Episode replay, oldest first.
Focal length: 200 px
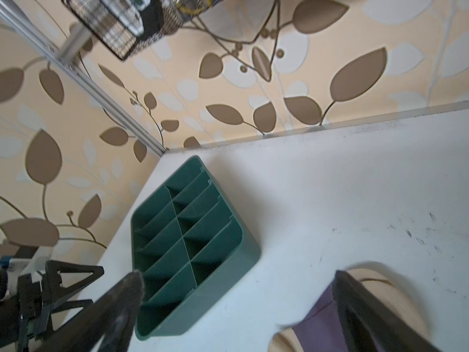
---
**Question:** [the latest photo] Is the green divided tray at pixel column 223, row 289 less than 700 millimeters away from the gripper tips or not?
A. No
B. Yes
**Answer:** B

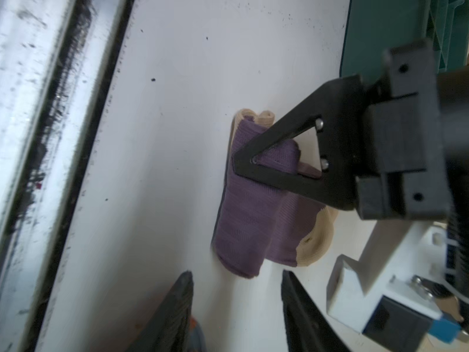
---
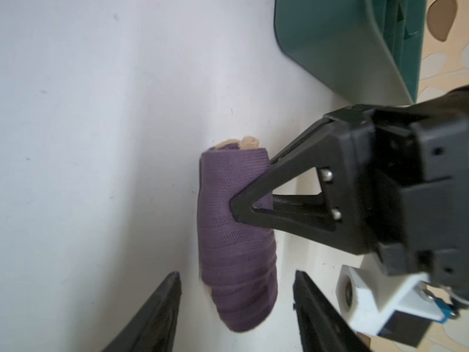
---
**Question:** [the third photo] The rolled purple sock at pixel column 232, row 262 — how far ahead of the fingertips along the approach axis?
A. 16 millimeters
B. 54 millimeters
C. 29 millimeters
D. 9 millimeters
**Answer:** C

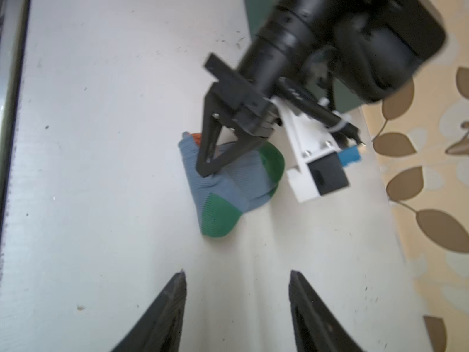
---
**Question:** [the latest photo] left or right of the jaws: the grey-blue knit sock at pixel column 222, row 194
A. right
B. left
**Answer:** B

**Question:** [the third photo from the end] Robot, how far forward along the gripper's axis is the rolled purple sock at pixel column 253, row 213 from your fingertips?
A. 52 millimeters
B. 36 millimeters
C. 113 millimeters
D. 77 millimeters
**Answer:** A

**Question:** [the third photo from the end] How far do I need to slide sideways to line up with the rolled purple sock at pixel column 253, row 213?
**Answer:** right by 14 millimeters

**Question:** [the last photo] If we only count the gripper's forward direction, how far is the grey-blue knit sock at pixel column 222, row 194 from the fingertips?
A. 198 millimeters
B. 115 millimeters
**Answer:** B

